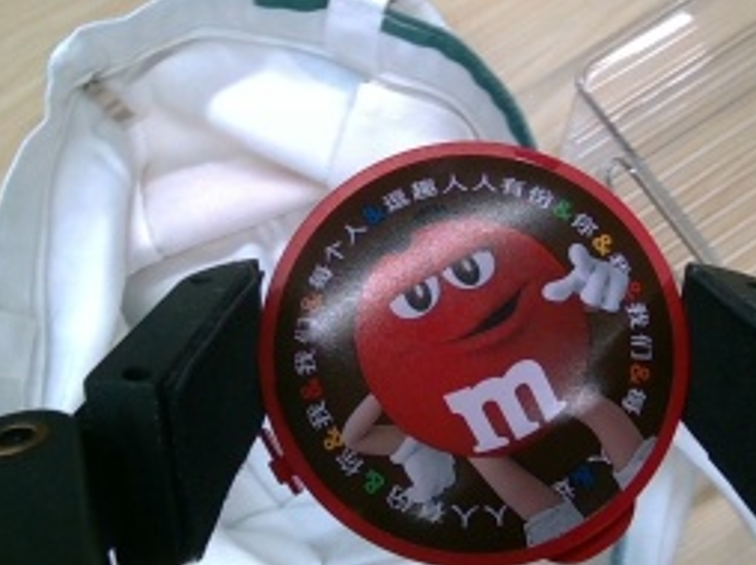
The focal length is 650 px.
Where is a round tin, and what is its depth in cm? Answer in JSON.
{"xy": [474, 331], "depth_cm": 9.6}
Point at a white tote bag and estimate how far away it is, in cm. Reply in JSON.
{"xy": [242, 90], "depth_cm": 28.9}
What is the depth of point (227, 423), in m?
0.086
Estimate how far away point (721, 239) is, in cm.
30.7
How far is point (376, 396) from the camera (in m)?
0.096
